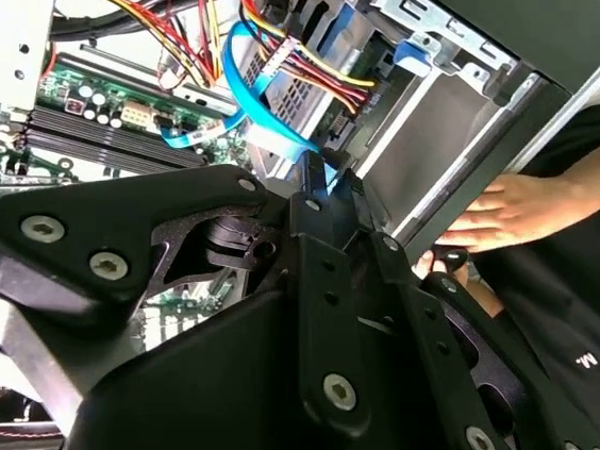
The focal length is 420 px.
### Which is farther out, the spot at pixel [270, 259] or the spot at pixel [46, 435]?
The spot at pixel [46, 435]

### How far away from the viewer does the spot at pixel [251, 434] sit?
6.1cm

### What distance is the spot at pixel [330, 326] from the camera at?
7.7cm

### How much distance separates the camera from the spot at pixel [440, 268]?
50.3cm

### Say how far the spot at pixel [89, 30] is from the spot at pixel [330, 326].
23.6cm

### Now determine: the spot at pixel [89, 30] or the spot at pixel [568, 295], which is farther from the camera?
The spot at pixel [568, 295]

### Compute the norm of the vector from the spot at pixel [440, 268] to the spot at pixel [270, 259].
42.8cm

